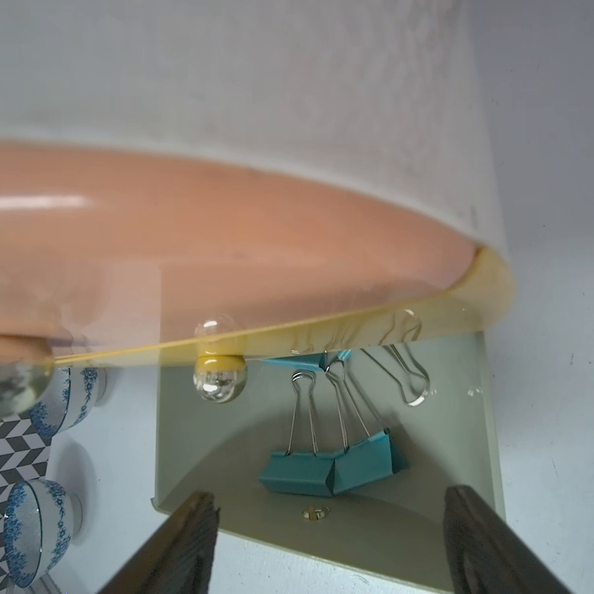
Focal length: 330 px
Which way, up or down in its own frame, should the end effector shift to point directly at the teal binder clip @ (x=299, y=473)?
down
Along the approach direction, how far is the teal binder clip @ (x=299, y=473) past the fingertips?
92 mm
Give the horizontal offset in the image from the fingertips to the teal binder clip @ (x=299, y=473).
3 mm to the left
